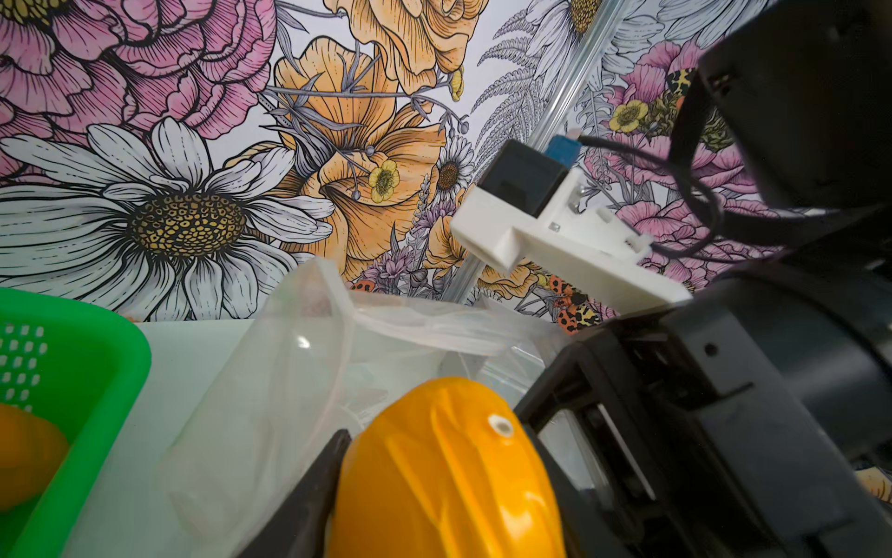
fingertips to the green basket at <75, 357>	29.9 cm.
